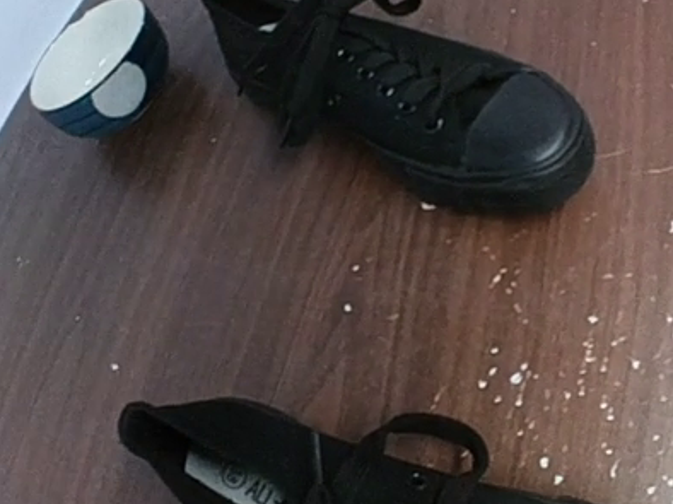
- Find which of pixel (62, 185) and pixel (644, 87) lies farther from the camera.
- Pixel (62, 185).
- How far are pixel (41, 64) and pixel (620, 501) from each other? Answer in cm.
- 47.9 centimeters.
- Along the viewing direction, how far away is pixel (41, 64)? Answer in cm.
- 40.4 centimeters.
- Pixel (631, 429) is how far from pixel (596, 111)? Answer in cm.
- 17.1 centimeters.
